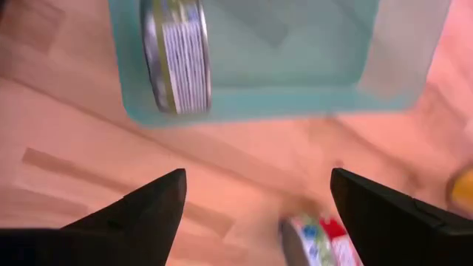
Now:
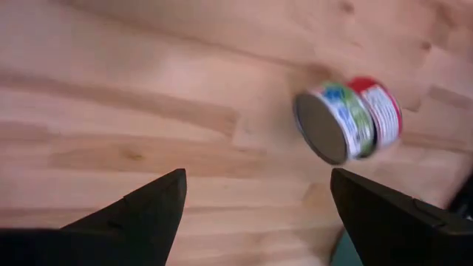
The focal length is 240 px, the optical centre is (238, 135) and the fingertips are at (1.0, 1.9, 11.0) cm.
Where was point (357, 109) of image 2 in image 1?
[324, 252]
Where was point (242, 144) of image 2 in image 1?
[231, 243]
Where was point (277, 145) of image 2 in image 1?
[258, 248]
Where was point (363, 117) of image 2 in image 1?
[328, 260]
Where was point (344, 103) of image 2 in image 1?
[316, 243]
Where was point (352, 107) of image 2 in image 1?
[321, 249]
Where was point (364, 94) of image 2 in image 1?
[335, 240]
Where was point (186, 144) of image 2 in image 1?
[186, 235]
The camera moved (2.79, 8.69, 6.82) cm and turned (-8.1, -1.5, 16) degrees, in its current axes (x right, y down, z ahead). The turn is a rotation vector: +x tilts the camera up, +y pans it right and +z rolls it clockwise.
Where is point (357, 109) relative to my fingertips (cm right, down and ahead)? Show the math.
In image 1: (324, 252)
Lens distortion: small
With the camera's turn undone = (324, 252) rotated by (8.1, 1.5, -16) degrees = (350, 187)
Shift in y = 187 - 109 = 78 px
Pixels from centre = 187 - 135 = 52 px
Depth = (focal length * move down - pixels from centre * move ahead) / shift = (240 * 8.69 - 52 * 6.82) / 78 = (2085.6 - 354.64) / 78 = 1730.96 / 78 = 22.2 cm
Right of the camera = (x - centre x) * depth / focal length = (357 - 238) * 22.2 / 240 = 11.0 cm
Down from the camera = (y - centre y) * depth / focal length = (109 - 135) * 22.2 / 240 = -2.4 cm
From the fingertips = (right, down, depth) - fingertips = (11.0, -2.4, 22.2) - (1.0, 1.9, 11.0) = (10.0, -4.3, 11.2) cm
Would the fingertips close on that exact spot? no
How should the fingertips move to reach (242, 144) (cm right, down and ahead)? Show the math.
In image 1: (231, 243)
Lens distortion: small
With the camera's turn undone = (231, 243) rotated by (8.1, 1.5, -16) degrees = (261, 202)
Shift in y = 202 - 144 = 58 px
Pixels from centre = 202 - 135 = 67 px
Depth = (focal length * move down - pixels from centre * move ahead) / shift = (240 * 8.69 - 67 * 6.82) / 58 = (2085.6 - 456.94) / 58 = 1628.66 / 58 = 28.1 cm
Right of the camera = (x - centre x) * depth / focal length = (242 - 238) * 28.1 / 240 = 0.5 cm
Down from the camera = (y - centre y) * depth / focal length = (144 - 135) * 28.1 / 240 = 1.1 cm
From the fingertips = (right, down, depth) - fingertips = (0.5, 1.1, 28.1) - (1.0, 1.9, 11.0) = (-0.5, -0.8, 17.1) cm
Would the fingertips close on that exact spot? no
